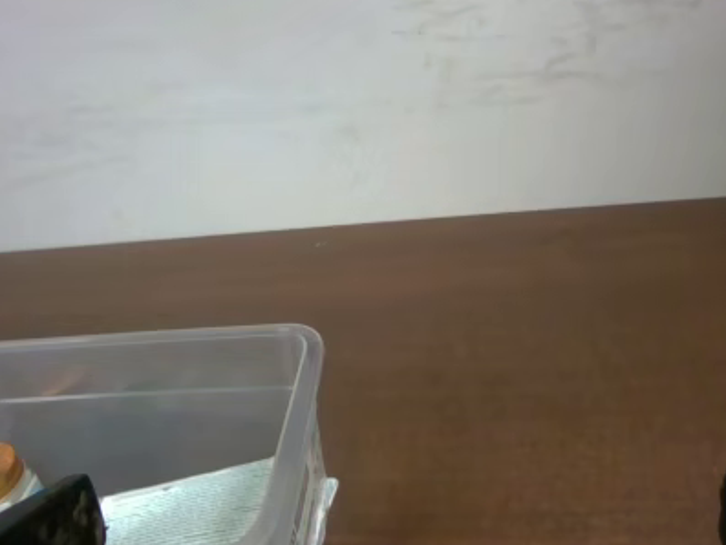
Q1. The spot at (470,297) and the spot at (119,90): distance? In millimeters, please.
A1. It's about 399 millimeters.

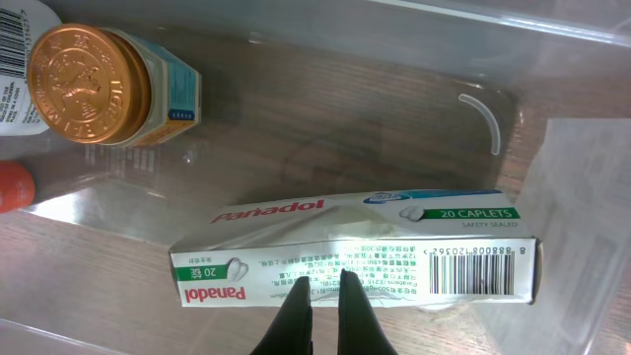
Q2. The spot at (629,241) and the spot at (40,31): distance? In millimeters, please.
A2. It's about 226 millimeters.

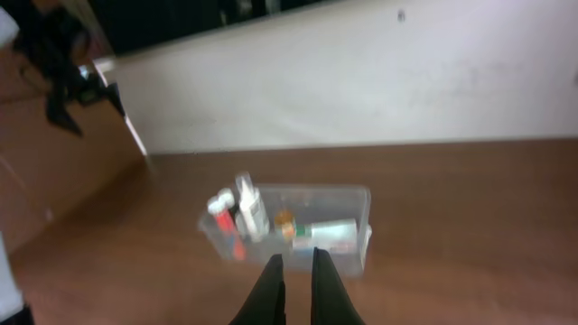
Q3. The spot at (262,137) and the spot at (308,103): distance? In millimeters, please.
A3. It's about 215 millimeters.

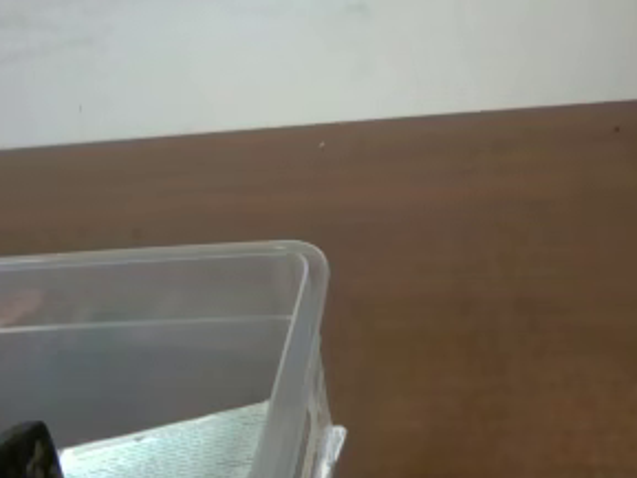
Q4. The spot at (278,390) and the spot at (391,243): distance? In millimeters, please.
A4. It's about 246 millimeters.

